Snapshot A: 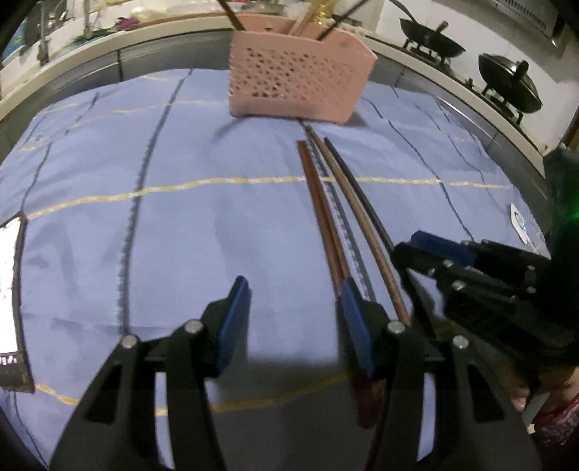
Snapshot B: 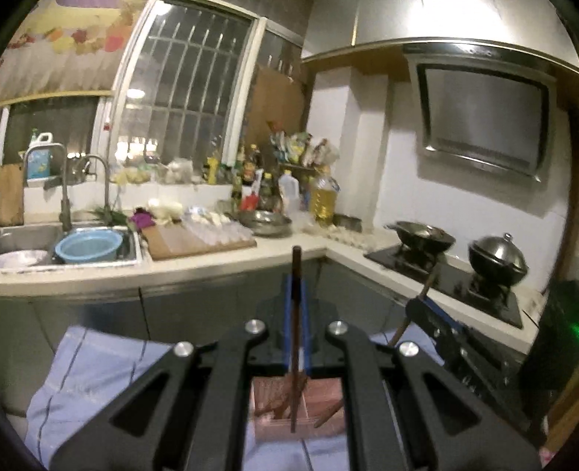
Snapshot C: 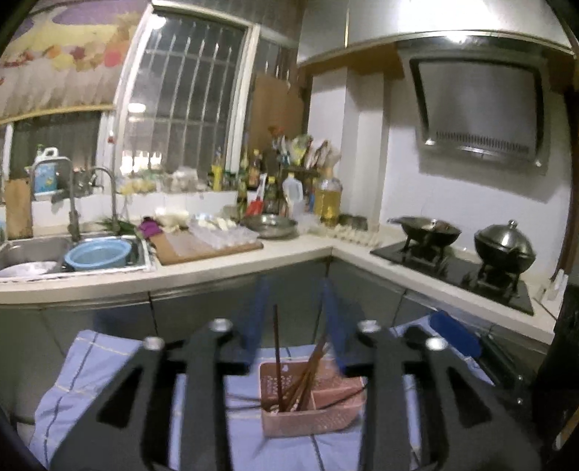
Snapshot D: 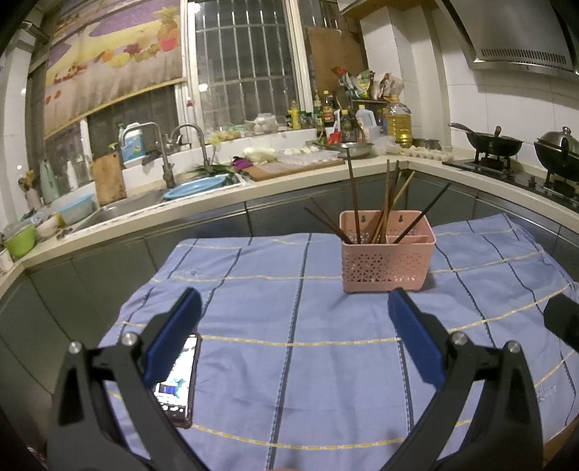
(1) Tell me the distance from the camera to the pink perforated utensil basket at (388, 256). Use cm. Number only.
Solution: 34.3
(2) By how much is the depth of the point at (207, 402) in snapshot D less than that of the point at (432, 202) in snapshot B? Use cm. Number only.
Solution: 85.9
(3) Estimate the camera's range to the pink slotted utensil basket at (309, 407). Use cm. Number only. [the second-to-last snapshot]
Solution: 27.8
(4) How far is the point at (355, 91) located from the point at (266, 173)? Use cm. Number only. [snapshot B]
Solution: 76.6
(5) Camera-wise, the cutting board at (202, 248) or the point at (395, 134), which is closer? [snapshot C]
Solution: cutting board at (202, 248)
